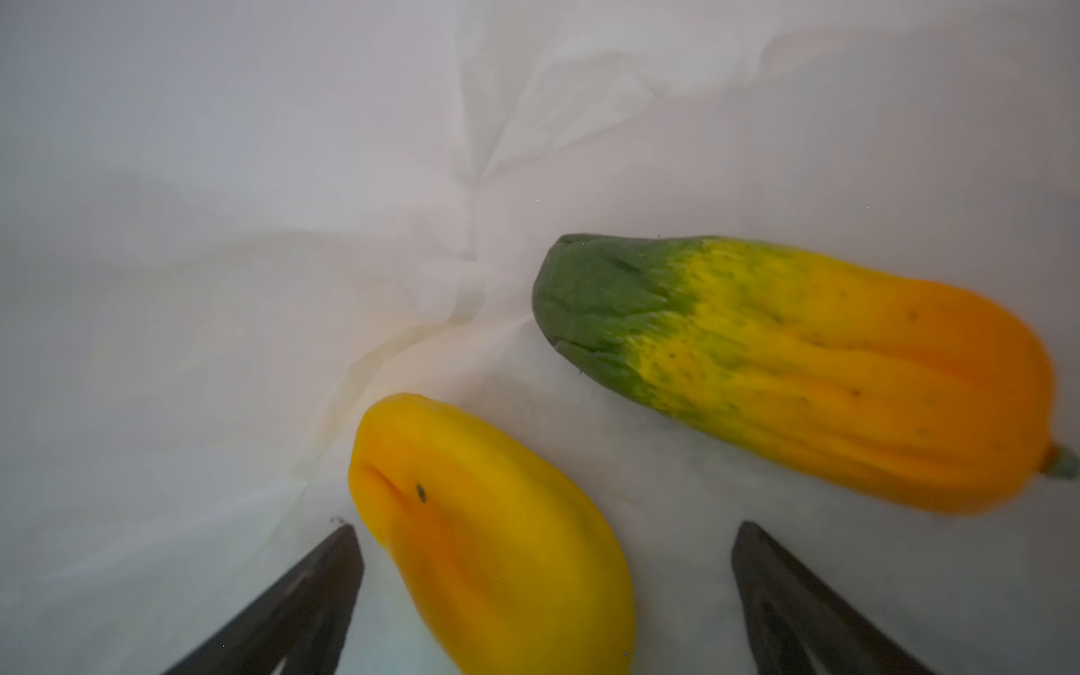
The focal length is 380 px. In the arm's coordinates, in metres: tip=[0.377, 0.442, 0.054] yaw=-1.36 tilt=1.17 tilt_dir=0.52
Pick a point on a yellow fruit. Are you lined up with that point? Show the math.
Yellow fruit: at (497, 549)
Where the gripper would land if lowered straight down: (542, 546)
Offset right in the picture: about -0.011 m
Offset up in the picture: about -0.001 m
Picture right, in the arm's axes = (cos(yaw), sin(yaw)) = (cos(-1.36), sin(-1.36)) = (0.209, -0.978)
Picture up, in the arm's axes = (-sin(yaw), cos(yaw)) = (0.978, 0.209)
Move = offset right * picture right + offset up * picture up = -0.011 * (0.209, -0.978) + (-0.001) * (0.978, 0.209) = (-0.003, 0.011) m
New position = tip + move = (0.377, 0.442) + (-0.003, 0.011) = (0.374, 0.453) m
Distance to move = sqrt((-0.003)^2 + 0.011^2) = 0.011 m
Lined up (within 0.02 m)? 0.011 < 0.02, so yes
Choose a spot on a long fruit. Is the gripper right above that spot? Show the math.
Long fruit: at (818, 368)
Where the gripper would land if lowered straight down: (542, 546)
Offset right in the picture: about 0.069 m
Offset up in the picture: about 0.028 m
Picture right, in the arm's axes = (cos(yaw), sin(yaw)) = (cos(-1.36), sin(-1.36)) = (0.209, -0.978)
Picture up, in the arm's axes = (-sin(yaw), cos(yaw)) = (0.978, 0.209)
Move = offset right * picture right + offset up * picture up = 0.069 * (0.209, -0.978) + 0.028 * (0.978, 0.209) = (0.042, -0.062) m
New position = tip + move = (0.377, 0.442) + (0.042, -0.062) = (0.419, 0.380) m
Distance to move = sqrt(0.042^2 + (-0.062)^2) = 0.075 m
Lined up (within 0.02 m)? 0.075 >= 0.02, so no
